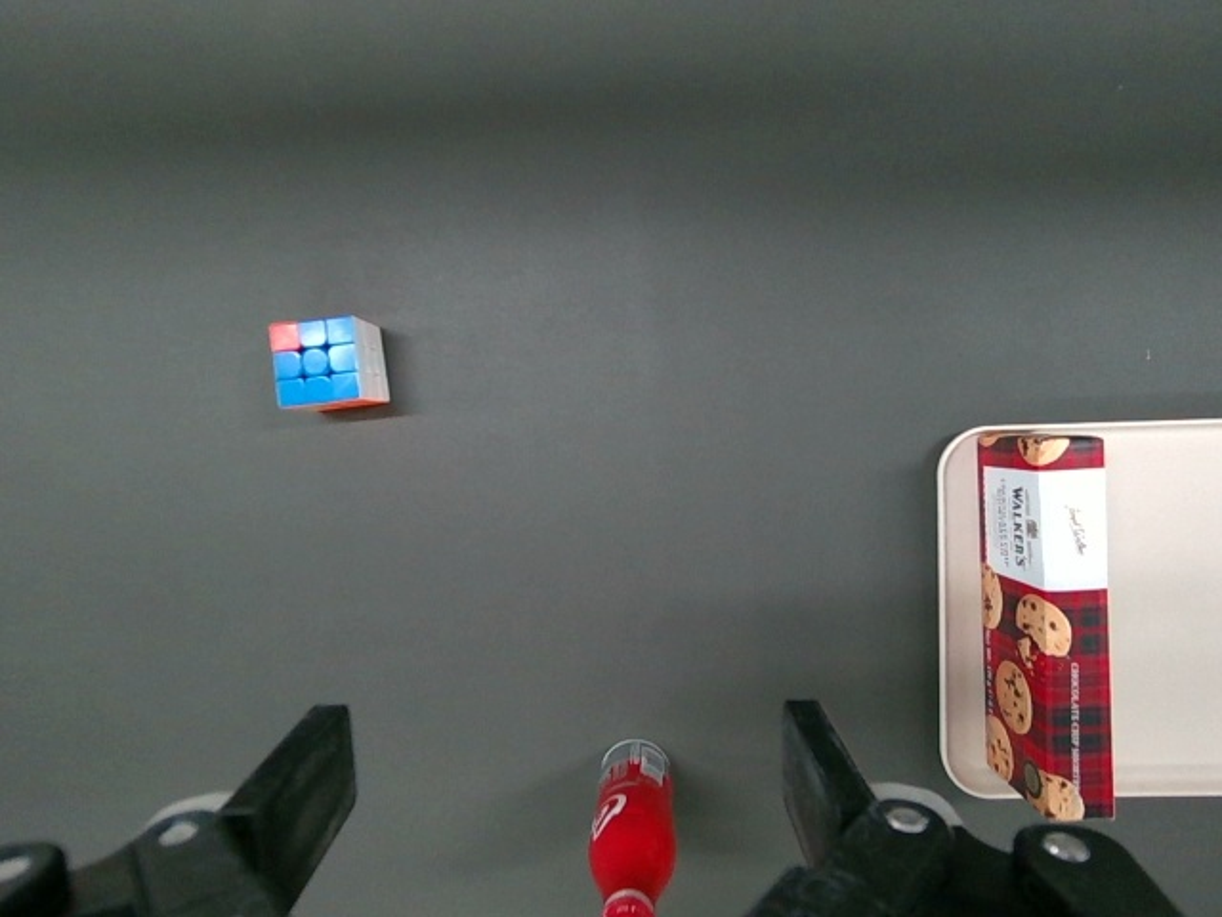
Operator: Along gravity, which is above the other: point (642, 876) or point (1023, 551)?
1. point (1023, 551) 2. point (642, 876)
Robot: 2. point (642, 876)
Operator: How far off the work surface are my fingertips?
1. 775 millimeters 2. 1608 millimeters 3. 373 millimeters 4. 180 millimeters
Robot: 3. 373 millimeters
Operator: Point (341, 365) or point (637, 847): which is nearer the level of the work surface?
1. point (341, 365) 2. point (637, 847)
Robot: 1. point (341, 365)
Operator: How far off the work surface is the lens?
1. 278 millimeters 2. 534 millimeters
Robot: 2. 534 millimeters
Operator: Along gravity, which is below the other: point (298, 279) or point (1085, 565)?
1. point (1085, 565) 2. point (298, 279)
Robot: 2. point (298, 279)
